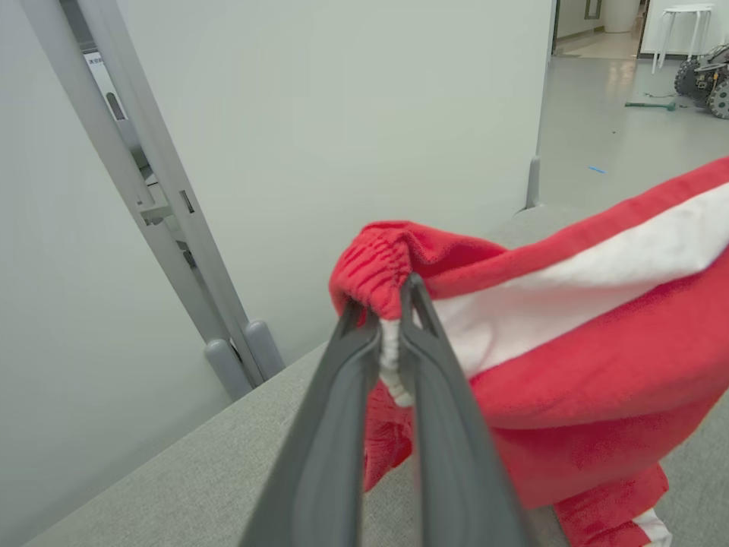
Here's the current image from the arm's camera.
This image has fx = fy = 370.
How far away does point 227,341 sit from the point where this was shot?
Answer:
About 67.6cm.
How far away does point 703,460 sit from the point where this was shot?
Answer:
About 27.3cm.
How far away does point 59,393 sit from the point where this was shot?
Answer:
About 53.0cm.
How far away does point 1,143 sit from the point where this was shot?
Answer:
About 38.7cm.
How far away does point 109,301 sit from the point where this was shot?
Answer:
About 52.6cm.
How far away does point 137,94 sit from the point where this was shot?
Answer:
About 44.1cm.
